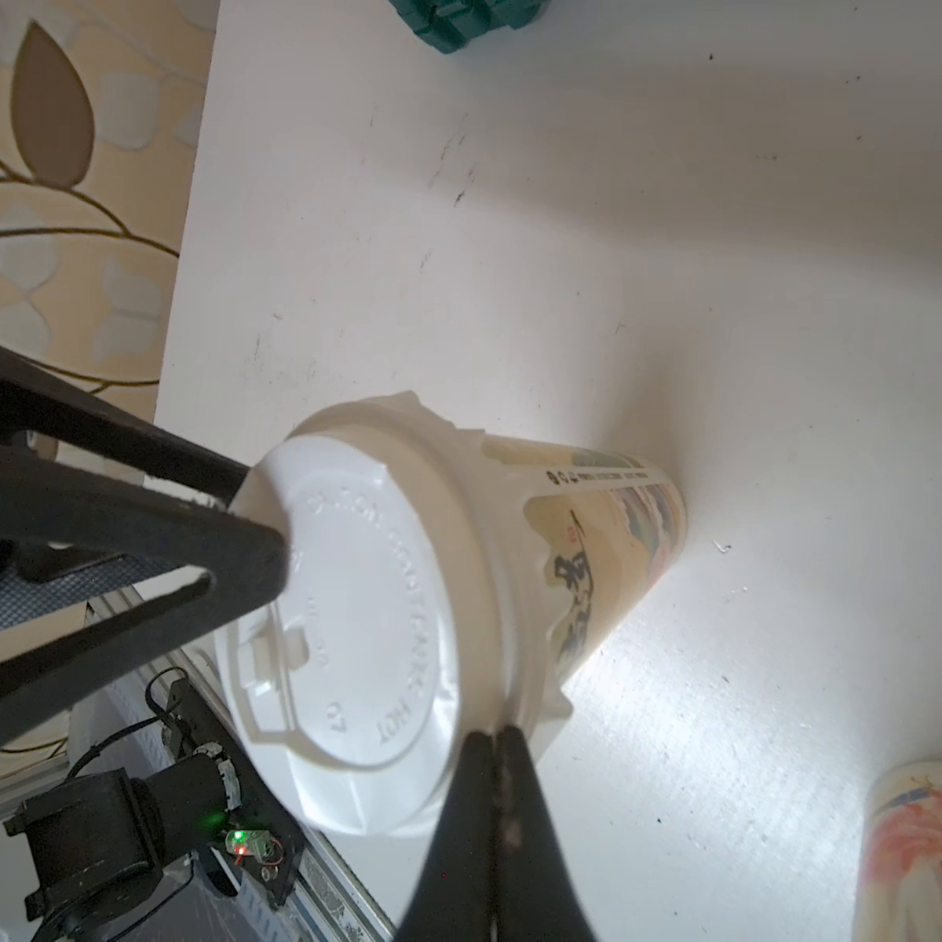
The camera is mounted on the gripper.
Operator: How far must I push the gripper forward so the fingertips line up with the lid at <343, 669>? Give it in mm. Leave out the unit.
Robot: 25
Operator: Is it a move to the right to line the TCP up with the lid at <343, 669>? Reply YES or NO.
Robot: NO
